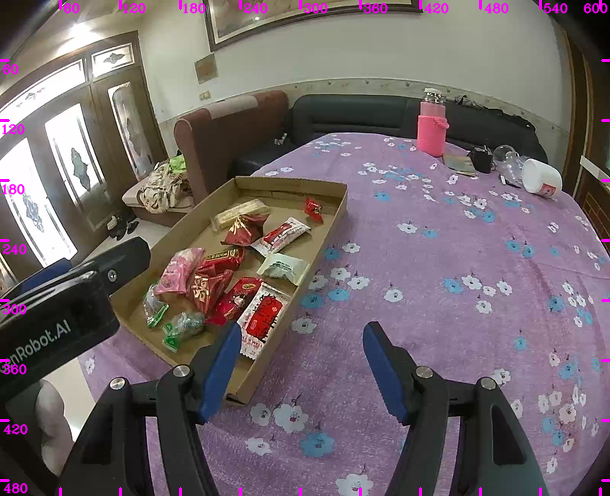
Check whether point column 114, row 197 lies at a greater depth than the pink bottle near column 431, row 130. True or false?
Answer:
True
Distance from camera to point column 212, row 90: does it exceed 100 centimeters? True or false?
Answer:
True
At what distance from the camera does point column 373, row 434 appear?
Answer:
13.1 centimeters
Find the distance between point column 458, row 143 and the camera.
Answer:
106.2 centimeters
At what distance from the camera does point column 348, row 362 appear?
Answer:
17.9 centimeters
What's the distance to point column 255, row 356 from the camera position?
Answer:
18.2 centimeters
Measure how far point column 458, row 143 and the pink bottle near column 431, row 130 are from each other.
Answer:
97.1 centimeters
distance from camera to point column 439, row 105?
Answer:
40.9 centimeters
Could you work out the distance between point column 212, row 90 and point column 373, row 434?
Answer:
276.0 centimeters
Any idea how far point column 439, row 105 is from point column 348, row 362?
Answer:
61.4 centimeters
